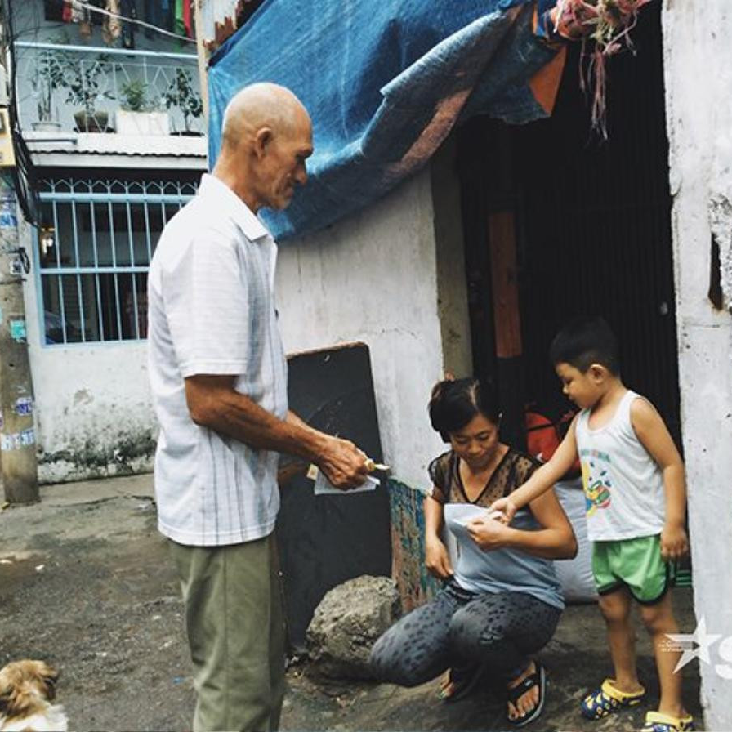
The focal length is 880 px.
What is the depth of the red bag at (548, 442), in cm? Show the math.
Opposite edges: (567, 412), (567, 479)
Actual size ≈ 34.1 cm
Apparent size = 479 − 412 = 67 px
Depth = focal length × actual size ÷ apparent size = 880 × 34.1 ÷ 67 = 447.9 cm
